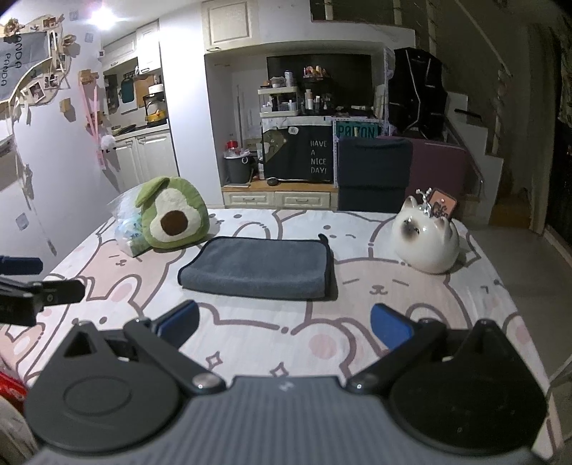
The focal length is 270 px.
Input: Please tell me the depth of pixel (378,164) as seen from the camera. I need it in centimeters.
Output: About 121.9 cm
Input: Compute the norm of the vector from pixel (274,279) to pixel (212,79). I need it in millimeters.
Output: About 2162 mm
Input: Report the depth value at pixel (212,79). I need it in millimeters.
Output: About 1938 mm
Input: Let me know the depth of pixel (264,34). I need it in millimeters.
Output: About 1561 mm
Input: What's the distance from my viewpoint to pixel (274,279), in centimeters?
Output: About 49.4 cm
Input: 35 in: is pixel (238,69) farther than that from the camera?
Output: Yes
